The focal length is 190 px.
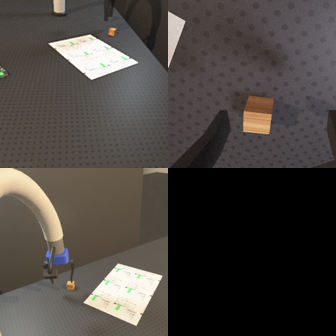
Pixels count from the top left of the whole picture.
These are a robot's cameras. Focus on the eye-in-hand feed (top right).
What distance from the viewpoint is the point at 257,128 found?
0.618 ft

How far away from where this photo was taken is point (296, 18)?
0.502ft

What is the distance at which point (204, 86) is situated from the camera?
0.206 meters

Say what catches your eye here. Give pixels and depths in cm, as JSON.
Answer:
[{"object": "block", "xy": [257, 114], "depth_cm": 17.9}]

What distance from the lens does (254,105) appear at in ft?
0.617

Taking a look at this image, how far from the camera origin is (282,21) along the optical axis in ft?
0.514

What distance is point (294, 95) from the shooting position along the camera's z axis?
0.628ft

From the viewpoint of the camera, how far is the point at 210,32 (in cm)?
17.4

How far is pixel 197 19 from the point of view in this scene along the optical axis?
17.1 centimetres
